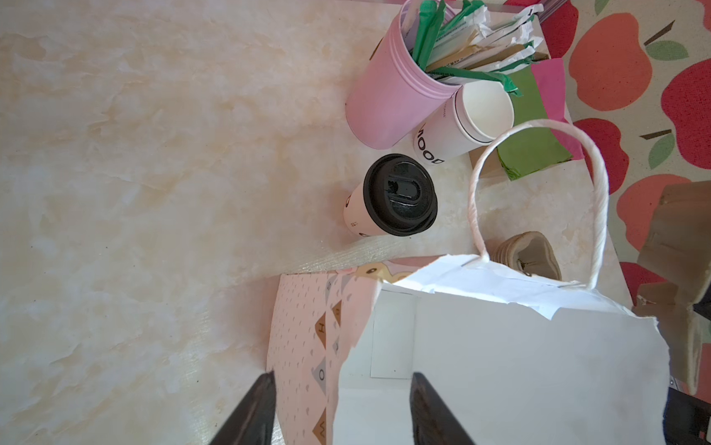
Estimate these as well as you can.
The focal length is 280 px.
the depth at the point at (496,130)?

~14.8 inches

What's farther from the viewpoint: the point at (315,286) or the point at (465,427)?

the point at (465,427)

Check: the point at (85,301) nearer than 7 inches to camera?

no

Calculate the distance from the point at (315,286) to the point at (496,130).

~12.7 inches

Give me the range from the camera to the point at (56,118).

~11.4 inches

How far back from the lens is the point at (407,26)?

~11.5 inches

